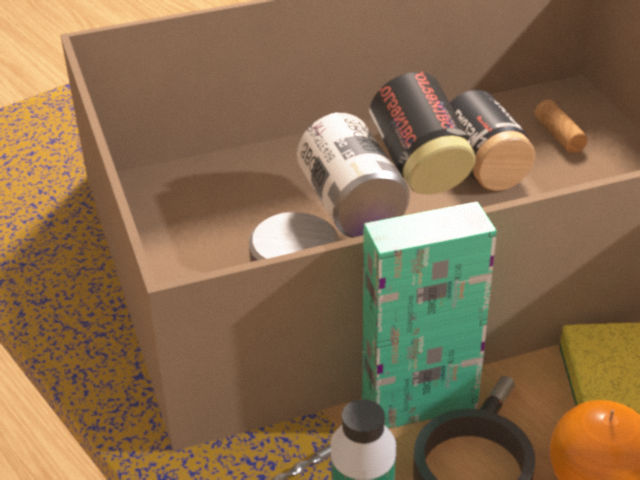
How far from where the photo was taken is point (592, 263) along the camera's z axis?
906mm

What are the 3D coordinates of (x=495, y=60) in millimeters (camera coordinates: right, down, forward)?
(200, -205, 1248)

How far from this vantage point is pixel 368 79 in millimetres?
1205

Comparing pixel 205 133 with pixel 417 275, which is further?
pixel 205 133

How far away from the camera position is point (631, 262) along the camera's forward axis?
0.922m

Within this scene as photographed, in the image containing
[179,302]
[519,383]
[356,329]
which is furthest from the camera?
[519,383]

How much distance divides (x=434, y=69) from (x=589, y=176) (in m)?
0.214

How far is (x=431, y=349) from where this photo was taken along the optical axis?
33.04 inches

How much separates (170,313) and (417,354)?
193 millimetres

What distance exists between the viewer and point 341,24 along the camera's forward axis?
3.775 feet

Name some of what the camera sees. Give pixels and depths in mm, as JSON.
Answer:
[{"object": "jar", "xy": [422, 133], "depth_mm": 965}, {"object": "cylinder", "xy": [561, 126], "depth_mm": 1180}]

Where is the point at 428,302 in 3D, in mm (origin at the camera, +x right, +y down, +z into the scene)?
(80, 46, 807)

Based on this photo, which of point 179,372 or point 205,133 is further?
point 205,133

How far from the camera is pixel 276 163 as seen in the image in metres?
1.174

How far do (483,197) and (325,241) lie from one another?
0.654 feet

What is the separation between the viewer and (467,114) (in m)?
1.124

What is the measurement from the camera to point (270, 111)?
3.894 feet

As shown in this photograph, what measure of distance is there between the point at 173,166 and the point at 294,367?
38.6cm
